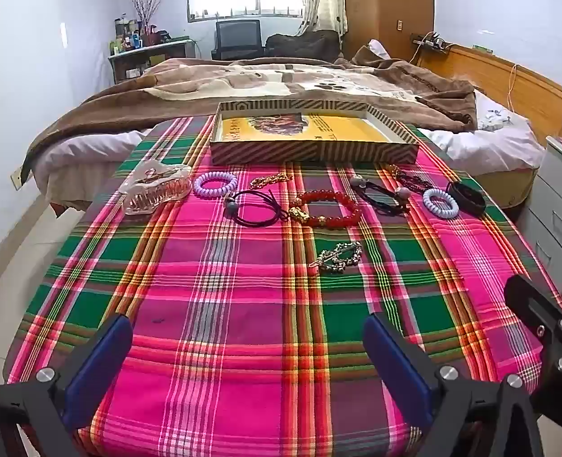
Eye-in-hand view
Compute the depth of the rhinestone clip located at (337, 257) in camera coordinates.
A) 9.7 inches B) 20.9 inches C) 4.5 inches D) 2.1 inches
A
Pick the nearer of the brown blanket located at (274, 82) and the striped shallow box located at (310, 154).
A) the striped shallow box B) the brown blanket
A
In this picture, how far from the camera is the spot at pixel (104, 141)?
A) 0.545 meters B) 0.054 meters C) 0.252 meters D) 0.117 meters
A
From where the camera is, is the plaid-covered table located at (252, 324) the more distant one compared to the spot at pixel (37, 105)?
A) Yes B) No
B
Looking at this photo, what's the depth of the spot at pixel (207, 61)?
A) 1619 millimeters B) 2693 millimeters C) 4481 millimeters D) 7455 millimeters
A
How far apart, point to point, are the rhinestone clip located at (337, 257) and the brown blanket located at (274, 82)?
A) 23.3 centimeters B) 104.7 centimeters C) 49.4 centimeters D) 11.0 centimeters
B
